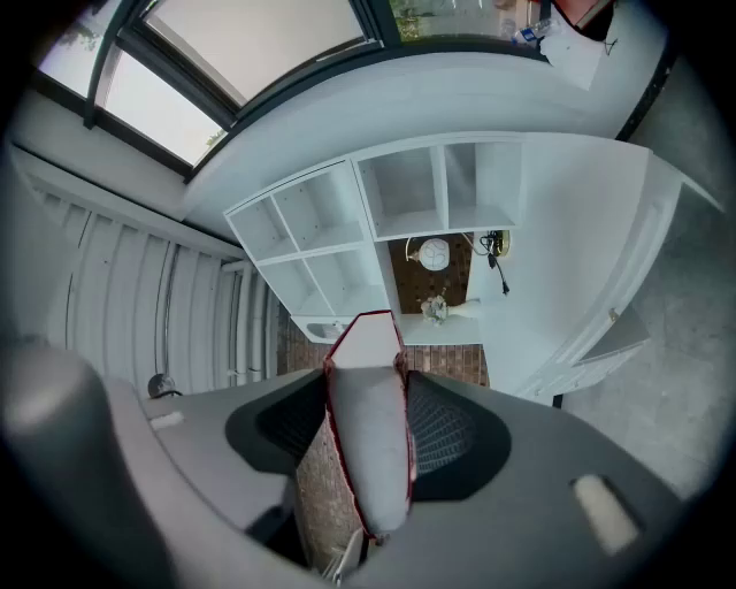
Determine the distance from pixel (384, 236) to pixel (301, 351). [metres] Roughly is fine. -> ~1.40 m
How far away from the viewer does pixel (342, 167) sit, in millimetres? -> ~458 mm
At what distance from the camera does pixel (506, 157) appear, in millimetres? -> ~375 mm
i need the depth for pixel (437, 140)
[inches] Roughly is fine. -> ~14 in
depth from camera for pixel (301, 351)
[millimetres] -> ~1535 mm
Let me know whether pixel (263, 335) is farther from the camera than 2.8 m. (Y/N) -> N
